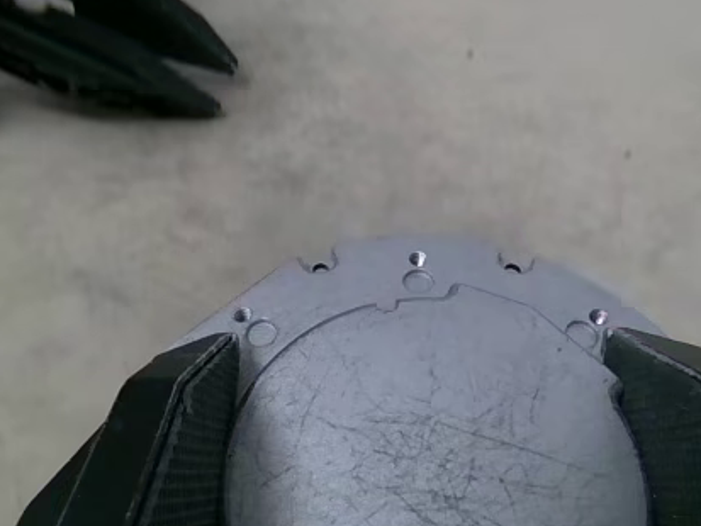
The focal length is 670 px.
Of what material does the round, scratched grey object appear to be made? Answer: Grey metal
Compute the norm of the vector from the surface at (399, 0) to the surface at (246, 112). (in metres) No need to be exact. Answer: approximately 0.08 meters
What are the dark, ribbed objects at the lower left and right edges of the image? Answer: They are the fingers of a gripper.
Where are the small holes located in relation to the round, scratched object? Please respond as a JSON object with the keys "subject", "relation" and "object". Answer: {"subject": "small holes", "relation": "in", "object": "outer rim of the round, scratched object"}
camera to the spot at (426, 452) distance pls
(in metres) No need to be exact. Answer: approximately 0.09 meters
